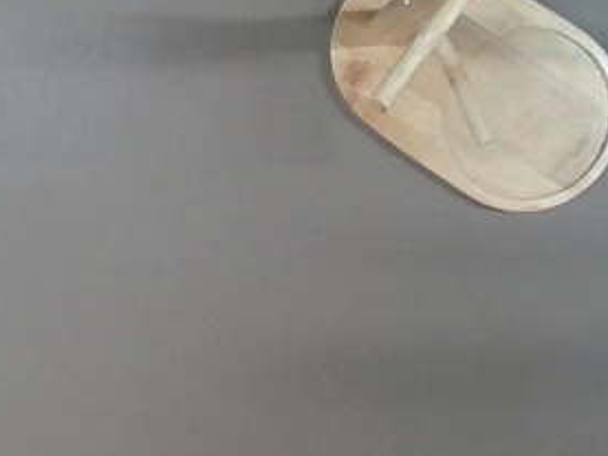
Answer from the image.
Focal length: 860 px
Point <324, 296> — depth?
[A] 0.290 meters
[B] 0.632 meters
B

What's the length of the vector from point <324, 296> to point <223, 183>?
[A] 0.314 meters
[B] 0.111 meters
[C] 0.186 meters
B

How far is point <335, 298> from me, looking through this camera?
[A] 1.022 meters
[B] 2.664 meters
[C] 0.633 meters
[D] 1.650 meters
C

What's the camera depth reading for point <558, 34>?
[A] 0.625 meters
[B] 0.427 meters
A

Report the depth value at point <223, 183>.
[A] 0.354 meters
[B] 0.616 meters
B

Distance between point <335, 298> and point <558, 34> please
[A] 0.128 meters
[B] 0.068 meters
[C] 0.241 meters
C

